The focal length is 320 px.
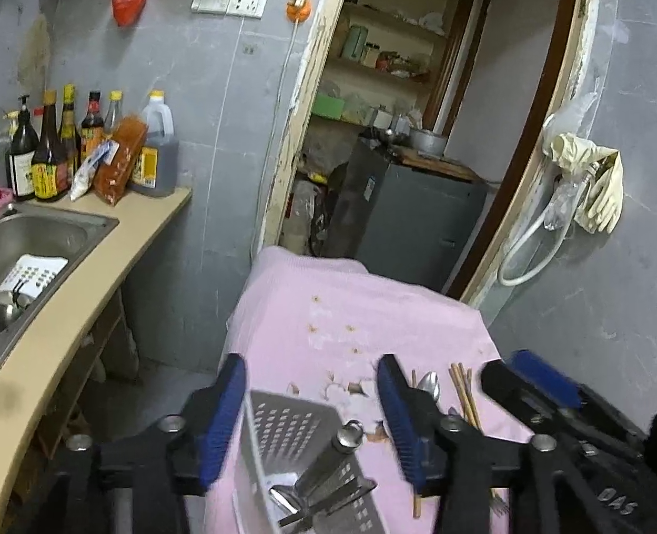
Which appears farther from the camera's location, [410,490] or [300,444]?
[410,490]

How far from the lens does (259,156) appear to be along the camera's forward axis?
0.747 m

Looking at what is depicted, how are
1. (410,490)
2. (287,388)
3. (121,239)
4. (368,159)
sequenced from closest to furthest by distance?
(410,490), (287,388), (121,239), (368,159)

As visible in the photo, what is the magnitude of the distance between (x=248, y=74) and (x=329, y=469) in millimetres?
751

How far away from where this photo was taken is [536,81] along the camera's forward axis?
0.960 metres

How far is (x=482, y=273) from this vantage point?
100.1 cm

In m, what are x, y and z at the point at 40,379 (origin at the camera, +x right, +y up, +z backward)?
(-0.333, -0.128, -0.247)

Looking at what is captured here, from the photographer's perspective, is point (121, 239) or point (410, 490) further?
point (121, 239)

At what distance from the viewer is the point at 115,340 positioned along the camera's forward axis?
872mm

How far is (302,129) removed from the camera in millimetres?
734

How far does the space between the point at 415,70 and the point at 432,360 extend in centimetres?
190.3

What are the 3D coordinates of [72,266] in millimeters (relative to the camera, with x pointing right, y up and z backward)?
(-417, 6, -410)

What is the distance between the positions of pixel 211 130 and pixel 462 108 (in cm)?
149.1

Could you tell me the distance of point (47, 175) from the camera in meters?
0.501

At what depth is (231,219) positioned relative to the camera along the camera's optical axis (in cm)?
82.7

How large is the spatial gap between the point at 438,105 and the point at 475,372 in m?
1.760

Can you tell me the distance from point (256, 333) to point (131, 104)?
0.666 metres

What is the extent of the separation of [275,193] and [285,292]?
37.6 centimetres

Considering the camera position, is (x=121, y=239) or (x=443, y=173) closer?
(x=121, y=239)

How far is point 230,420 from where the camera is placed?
0.087 meters

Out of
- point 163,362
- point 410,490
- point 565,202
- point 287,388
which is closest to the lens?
point 410,490

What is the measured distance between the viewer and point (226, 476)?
0.865ft

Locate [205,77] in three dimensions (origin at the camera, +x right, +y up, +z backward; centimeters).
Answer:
(-27.9, 44.7, -62.2)
